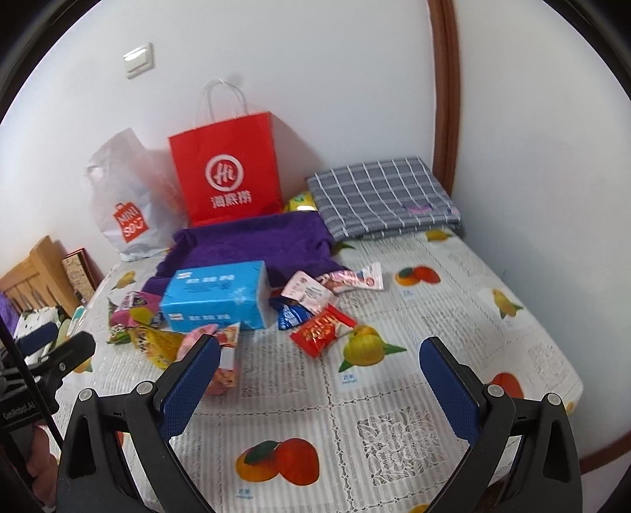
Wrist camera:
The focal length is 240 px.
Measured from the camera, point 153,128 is 44.2 cm away.
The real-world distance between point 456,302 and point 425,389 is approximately 15.8 cm.
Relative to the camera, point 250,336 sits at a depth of 31.5 cm.
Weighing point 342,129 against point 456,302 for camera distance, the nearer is point 456,302.
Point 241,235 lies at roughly 54.1 cm from the camera.
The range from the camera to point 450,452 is 16.5 cm.
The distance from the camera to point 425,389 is 23.0 cm.
